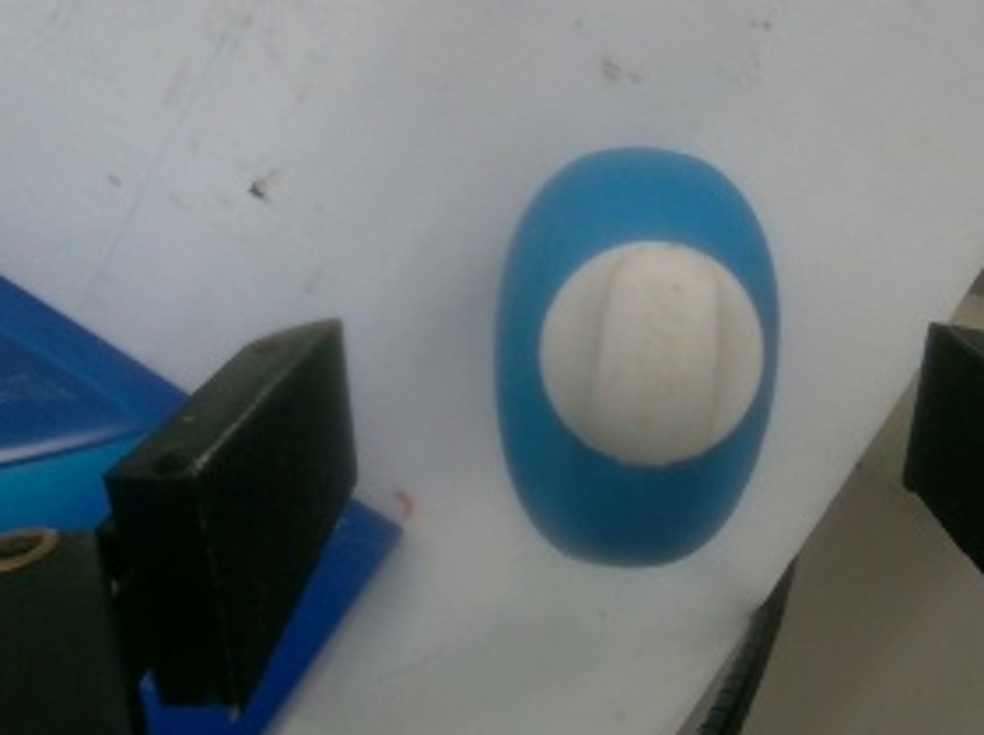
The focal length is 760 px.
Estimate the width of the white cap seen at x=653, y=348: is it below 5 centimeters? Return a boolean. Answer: true
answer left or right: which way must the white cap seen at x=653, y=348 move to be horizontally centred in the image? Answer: left
